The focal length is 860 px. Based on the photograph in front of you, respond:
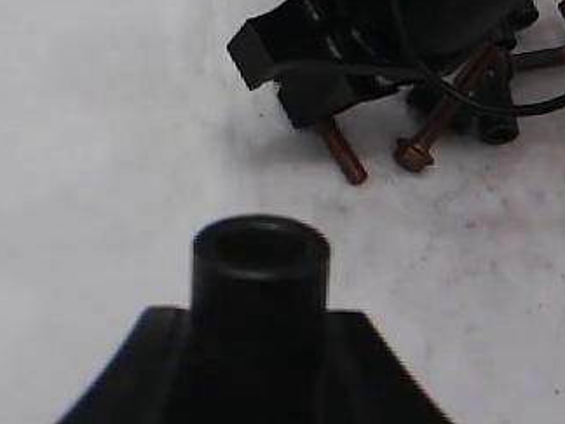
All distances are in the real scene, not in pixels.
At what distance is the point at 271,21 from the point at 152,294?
124mm

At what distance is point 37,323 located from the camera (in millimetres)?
341

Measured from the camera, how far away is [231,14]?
1.418ft

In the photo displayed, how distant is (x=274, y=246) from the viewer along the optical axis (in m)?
0.113

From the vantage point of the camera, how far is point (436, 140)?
428 mm

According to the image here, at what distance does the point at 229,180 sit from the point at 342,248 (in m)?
0.059

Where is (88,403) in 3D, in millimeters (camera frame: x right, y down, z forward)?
(-20, 19, 90)

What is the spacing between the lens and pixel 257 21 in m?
0.310

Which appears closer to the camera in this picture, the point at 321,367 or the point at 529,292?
the point at 321,367

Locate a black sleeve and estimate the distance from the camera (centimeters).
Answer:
(262,367), 10.7 centimeters

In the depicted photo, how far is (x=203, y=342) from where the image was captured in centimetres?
10.9

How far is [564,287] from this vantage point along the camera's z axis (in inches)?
16.03

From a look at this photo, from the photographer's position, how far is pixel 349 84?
36.1 cm

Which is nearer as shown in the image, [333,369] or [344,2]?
[333,369]

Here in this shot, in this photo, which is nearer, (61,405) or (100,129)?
(61,405)

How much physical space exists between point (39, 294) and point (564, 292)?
0.766ft

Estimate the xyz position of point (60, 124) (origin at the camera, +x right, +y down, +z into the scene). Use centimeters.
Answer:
(-10.0, -3.9, 38.2)
